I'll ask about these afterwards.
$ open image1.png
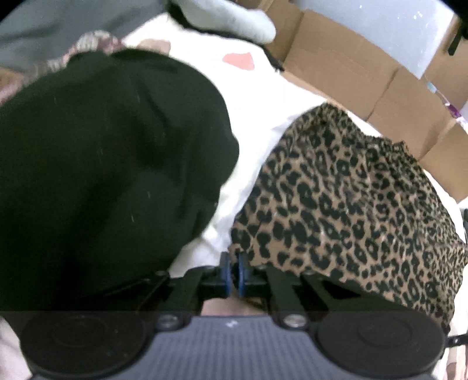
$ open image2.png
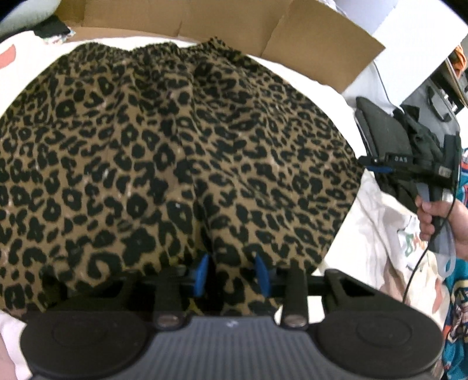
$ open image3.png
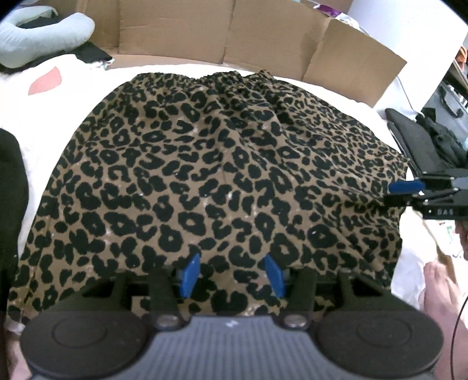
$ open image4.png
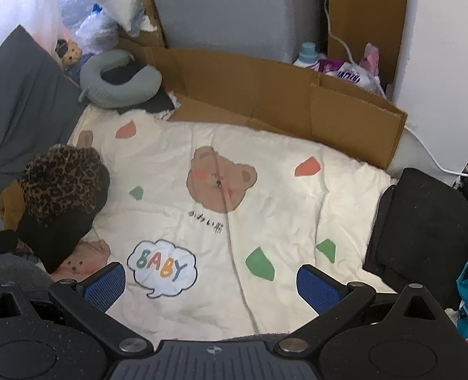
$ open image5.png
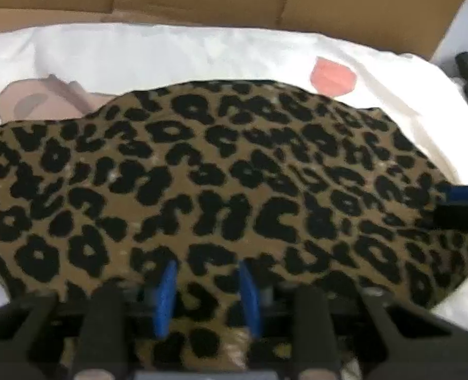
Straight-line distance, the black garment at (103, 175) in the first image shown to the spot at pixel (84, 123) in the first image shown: 4 centimetres.
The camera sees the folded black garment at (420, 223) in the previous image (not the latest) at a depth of 51 centimetres.
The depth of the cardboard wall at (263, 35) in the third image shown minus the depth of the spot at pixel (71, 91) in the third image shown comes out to 12 centimetres.
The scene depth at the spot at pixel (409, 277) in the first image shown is 20 centimetres.
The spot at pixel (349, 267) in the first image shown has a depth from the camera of 20 centimetres.
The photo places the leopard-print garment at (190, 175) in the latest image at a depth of 20 centimetres.
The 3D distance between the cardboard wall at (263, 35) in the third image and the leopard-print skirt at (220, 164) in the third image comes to 38 centimetres.
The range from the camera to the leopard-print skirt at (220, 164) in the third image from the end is 22 centimetres.
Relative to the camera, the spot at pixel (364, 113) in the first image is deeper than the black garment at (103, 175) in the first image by 36 centimetres.
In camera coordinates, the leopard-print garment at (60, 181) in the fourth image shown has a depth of 58 centimetres.
